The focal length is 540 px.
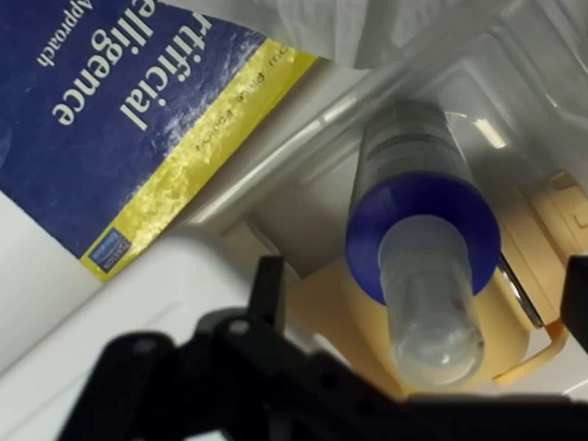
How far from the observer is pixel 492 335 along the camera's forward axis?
246mm

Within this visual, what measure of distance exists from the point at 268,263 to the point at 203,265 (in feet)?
0.186

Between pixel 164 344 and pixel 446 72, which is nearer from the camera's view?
pixel 164 344

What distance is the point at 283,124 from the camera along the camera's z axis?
30.5cm

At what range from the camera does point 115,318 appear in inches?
8.41

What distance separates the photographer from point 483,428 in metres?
0.088

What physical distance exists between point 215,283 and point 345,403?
0.391 ft

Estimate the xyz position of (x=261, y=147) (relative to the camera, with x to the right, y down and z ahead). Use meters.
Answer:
(-0.018, -0.042, 0.310)

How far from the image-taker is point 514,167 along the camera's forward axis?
0.298 metres

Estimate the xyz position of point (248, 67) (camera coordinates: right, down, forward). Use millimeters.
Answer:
(-22, -73, 259)

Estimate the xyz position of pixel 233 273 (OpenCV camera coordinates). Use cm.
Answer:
(-2.2, 1.9, 19.9)

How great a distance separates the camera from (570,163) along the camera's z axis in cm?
29.3

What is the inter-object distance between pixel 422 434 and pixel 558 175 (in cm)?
21.7

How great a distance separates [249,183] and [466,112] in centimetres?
12.9

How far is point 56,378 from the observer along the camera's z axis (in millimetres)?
231

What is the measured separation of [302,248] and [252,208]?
3.9 centimetres

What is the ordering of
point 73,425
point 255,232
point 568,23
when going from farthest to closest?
point 255,232 > point 568,23 > point 73,425

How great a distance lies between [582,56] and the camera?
272 millimetres

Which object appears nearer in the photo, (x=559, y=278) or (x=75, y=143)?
(x=559, y=278)

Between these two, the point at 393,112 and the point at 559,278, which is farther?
the point at 393,112

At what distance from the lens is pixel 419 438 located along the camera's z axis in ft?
0.247

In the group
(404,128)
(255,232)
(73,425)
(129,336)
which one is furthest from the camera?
(255,232)

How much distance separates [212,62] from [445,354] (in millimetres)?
193
